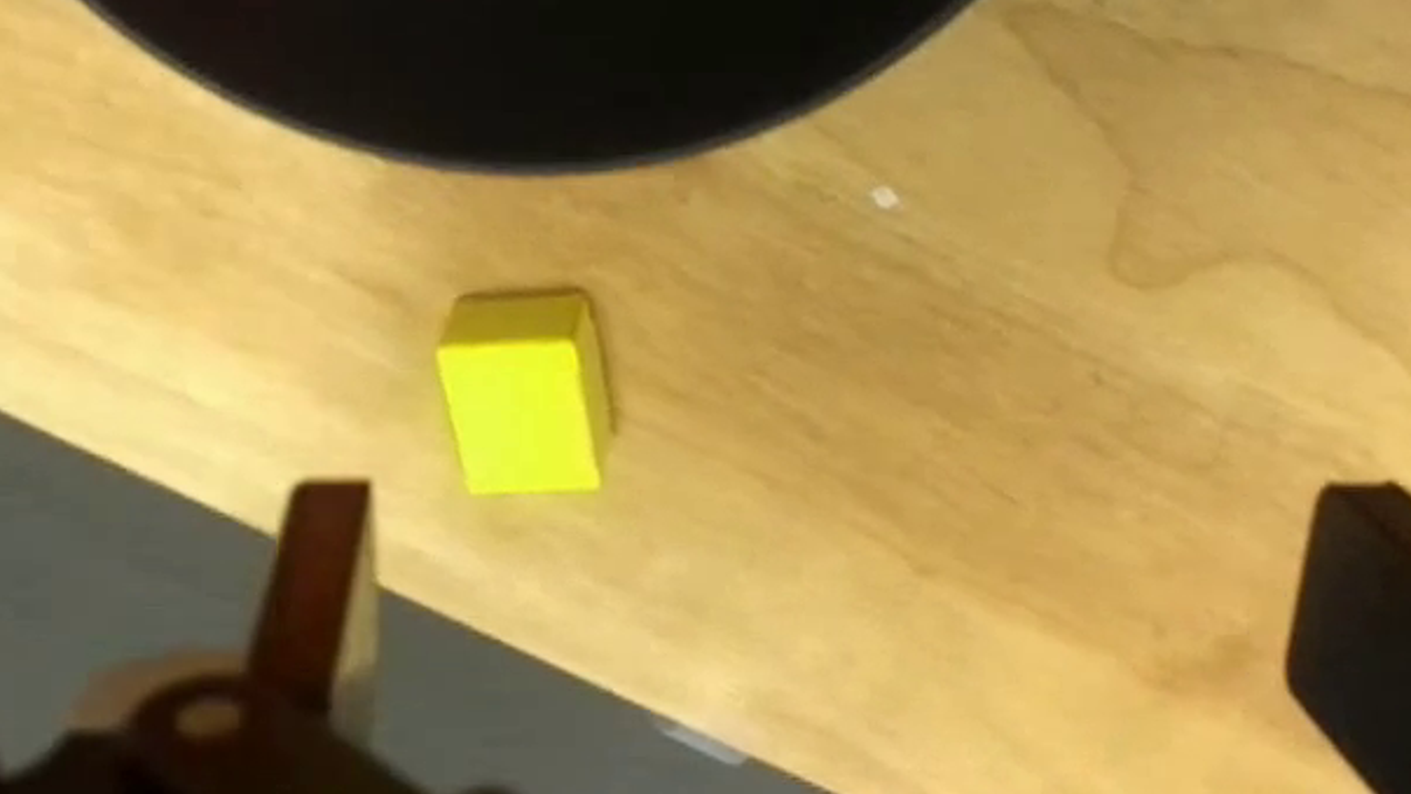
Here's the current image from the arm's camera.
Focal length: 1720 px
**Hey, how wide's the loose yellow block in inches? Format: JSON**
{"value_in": 1.3}

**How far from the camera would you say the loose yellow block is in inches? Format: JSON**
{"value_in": 13.3}

